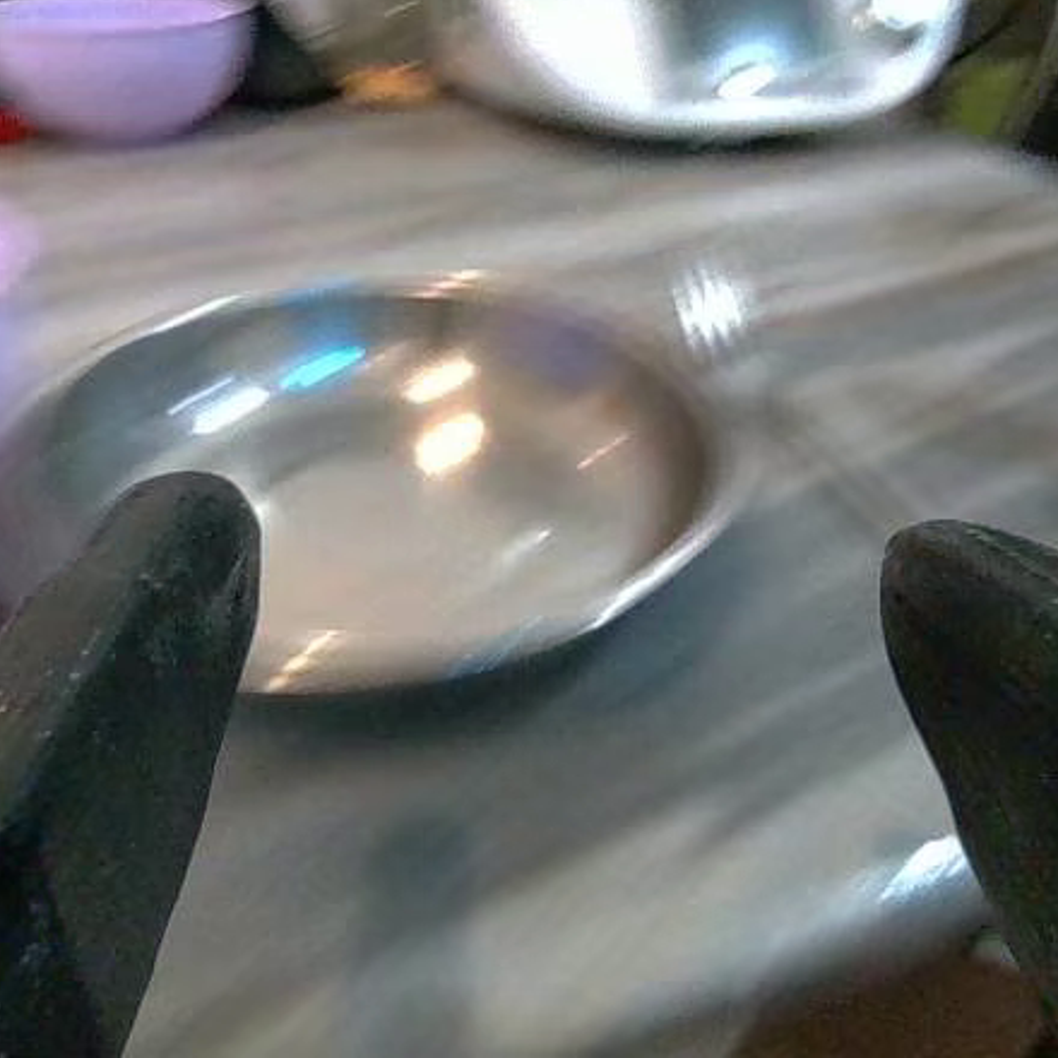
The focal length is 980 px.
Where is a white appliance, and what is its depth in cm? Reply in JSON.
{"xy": [700, 22], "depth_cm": 52.3}
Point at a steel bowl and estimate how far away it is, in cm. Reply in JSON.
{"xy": [477, 470], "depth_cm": 25.6}
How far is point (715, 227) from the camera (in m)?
0.448
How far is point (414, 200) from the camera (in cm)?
47.7
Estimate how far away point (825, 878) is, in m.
0.170
